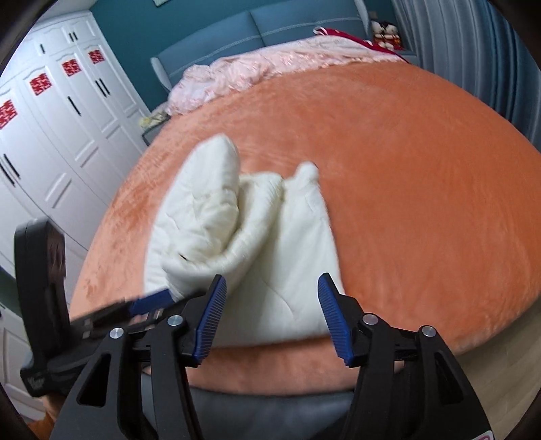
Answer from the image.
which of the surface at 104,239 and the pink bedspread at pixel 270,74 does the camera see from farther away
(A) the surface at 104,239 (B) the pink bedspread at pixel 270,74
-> B
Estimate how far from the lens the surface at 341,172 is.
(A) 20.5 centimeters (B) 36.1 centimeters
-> B
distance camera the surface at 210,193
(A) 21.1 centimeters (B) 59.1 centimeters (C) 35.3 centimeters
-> A
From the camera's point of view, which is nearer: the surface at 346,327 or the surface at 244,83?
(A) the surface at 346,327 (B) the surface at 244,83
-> A
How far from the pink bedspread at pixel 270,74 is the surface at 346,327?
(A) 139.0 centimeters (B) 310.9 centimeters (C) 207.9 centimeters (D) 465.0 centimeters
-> A
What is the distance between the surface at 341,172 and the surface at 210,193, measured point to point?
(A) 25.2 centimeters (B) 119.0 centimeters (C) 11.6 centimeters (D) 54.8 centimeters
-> A
